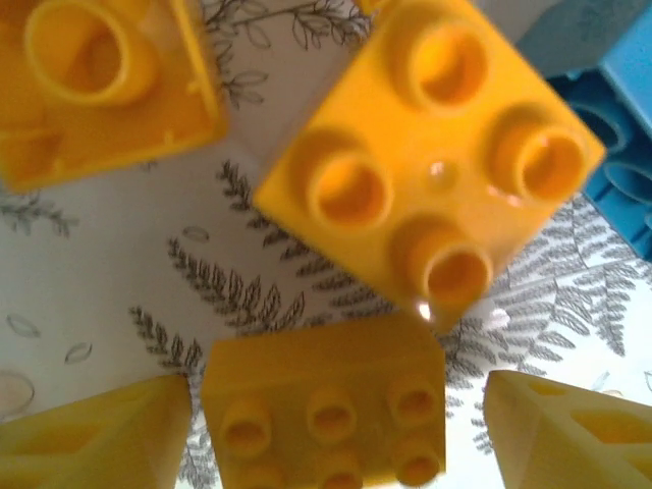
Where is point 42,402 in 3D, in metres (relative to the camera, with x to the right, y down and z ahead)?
(-0.066, 0.036, 0.091)

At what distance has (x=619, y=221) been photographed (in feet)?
0.304

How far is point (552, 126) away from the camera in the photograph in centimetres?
4.2

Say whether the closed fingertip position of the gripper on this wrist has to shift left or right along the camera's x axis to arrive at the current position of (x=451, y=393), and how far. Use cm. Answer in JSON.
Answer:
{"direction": "right", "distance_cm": 3.1}

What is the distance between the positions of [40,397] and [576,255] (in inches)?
5.17

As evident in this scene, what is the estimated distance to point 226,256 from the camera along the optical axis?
86 mm

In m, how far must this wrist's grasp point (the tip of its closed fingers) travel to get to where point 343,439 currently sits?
0.016

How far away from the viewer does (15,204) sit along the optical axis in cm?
7.7

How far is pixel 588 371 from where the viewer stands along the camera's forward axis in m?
0.108

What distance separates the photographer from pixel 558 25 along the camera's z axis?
6.9 centimetres

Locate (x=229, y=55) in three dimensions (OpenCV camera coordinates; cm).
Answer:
(-1.9, -3.6, 7.4)

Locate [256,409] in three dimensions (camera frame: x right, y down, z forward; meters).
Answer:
(-0.013, 0.030, 0.073)

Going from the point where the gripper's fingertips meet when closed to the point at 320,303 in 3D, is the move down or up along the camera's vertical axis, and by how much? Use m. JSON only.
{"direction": "up", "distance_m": 0.021}

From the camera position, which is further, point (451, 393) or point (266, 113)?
point (451, 393)

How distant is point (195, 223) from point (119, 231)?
0.015 m

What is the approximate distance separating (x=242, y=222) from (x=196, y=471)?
0.222 feet

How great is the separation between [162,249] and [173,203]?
0.010 m

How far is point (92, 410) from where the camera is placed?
0.074 metres

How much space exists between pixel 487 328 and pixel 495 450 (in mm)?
28

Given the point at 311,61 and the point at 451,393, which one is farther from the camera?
the point at 451,393

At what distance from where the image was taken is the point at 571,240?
9.5cm

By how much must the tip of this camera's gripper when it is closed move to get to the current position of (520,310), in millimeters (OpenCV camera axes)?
(46, -18, 6)

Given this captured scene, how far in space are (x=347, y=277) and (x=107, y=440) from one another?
0.054m

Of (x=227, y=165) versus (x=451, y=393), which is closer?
(x=227, y=165)

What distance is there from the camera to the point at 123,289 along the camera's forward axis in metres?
0.085
